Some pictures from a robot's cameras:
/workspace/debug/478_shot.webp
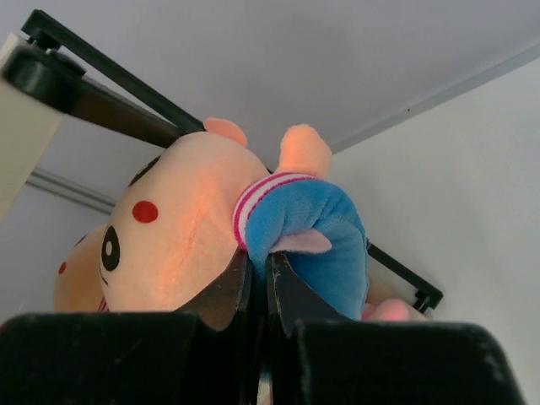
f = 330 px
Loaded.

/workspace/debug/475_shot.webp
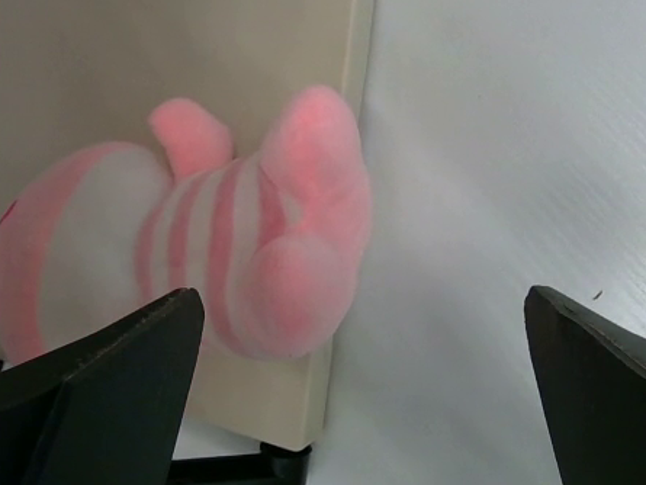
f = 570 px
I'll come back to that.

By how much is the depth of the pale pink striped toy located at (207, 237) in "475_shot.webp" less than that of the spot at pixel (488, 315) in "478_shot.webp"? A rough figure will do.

0.14 m

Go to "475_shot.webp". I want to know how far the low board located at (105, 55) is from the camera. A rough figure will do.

Around 0.31 m

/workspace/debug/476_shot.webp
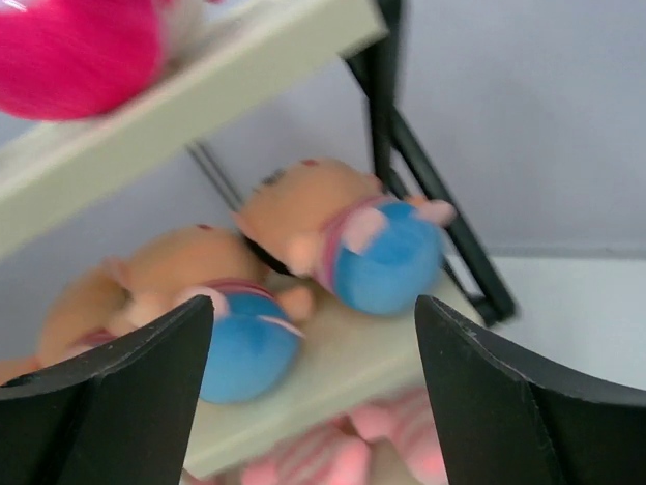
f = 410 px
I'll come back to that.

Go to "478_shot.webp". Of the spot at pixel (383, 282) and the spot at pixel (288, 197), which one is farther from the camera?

The spot at pixel (383, 282)

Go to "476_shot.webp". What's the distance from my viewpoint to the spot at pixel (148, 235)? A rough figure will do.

Around 0.71 m

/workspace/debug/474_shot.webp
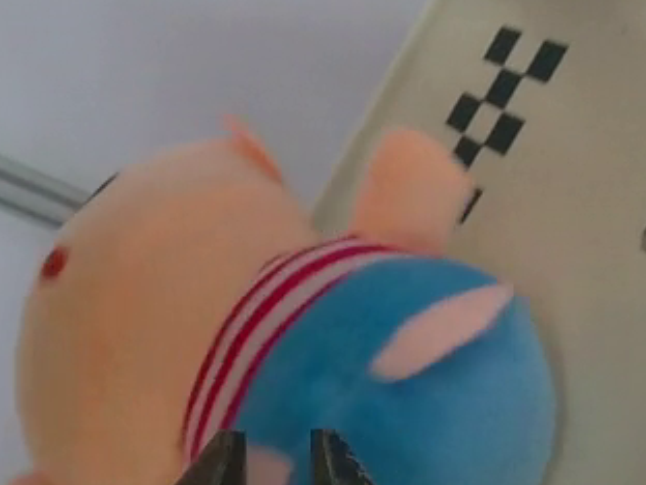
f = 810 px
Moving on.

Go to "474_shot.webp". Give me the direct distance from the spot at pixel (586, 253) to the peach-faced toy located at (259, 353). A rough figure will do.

Around 0.09 m

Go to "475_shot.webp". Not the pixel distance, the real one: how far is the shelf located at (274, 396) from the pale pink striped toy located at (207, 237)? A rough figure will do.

Around 0.10 m

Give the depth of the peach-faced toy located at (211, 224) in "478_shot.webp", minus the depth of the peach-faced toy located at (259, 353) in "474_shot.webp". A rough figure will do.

-0.04 m

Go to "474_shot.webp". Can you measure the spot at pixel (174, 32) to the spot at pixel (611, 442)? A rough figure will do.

Around 0.44 m

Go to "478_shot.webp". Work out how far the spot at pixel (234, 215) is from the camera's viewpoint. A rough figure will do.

Around 0.13 m

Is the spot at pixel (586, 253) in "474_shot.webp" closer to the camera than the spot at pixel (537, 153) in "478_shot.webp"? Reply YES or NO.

YES

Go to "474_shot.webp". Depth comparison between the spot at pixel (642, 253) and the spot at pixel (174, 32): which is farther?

The spot at pixel (174, 32)

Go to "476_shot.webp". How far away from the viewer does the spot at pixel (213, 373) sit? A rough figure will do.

Around 0.26 m

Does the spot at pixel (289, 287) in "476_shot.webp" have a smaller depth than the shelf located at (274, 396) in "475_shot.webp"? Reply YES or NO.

NO

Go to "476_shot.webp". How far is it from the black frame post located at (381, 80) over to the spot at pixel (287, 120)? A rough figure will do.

Around 0.43 m

